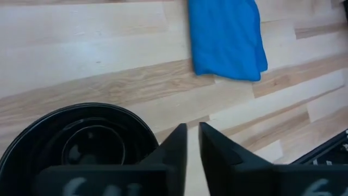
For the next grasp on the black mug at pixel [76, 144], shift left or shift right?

left

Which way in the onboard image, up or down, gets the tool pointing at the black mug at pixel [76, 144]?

Nudge it down.

